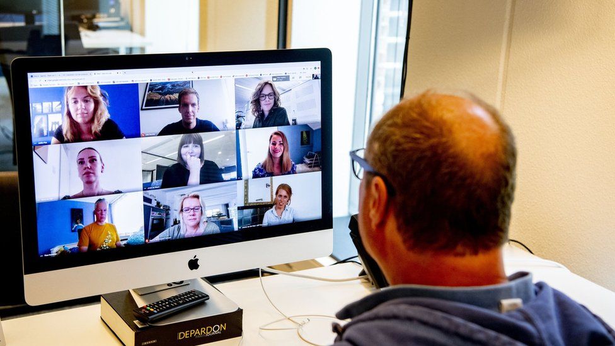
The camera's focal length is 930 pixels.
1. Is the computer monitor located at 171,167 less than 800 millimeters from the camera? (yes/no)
no
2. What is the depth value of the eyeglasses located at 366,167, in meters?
1.396 meters from the camera.
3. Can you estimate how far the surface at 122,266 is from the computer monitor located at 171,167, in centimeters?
Roughly 20.3 centimeters.
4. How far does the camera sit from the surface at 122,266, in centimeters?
171.4 centimeters from the camera.
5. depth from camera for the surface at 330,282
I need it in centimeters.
That's 203.0 centimeters.
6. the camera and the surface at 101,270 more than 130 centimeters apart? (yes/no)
yes
